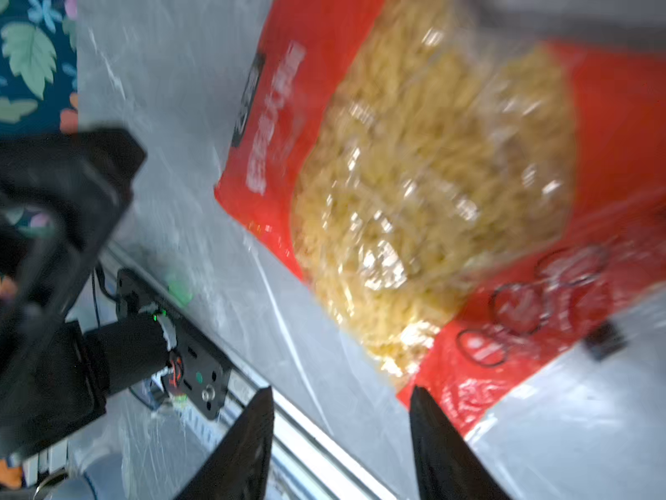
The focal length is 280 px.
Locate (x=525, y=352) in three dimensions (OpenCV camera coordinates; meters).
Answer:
(0.083, 0.041, 0.119)

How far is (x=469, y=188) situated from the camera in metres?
0.103

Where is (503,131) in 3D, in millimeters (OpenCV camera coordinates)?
(59, -38, 94)

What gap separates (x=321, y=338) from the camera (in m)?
0.209

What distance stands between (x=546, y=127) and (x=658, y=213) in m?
0.041

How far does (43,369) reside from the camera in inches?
8.34

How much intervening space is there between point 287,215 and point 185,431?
30.9 cm

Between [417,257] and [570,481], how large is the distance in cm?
13.5

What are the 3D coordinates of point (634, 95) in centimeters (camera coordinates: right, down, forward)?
(9.0, -4.3, 7.9)

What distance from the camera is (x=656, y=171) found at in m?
0.080

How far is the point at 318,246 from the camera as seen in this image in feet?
0.506

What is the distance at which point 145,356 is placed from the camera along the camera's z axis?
27.5cm

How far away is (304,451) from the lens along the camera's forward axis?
23.6cm

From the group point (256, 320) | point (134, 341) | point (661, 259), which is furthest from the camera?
point (134, 341)

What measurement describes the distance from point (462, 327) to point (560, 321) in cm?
3.7

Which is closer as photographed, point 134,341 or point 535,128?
point 535,128

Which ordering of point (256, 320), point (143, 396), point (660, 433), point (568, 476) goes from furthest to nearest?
point (143, 396) > point (256, 320) > point (568, 476) > point (660, 433)

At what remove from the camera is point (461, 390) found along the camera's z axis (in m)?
0.141

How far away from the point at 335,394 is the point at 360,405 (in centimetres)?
2.0

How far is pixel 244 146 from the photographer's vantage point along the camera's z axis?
0.157 metres

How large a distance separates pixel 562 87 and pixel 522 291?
69 mm

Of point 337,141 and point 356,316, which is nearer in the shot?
point 337,141

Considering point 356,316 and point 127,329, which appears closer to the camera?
point 356,316
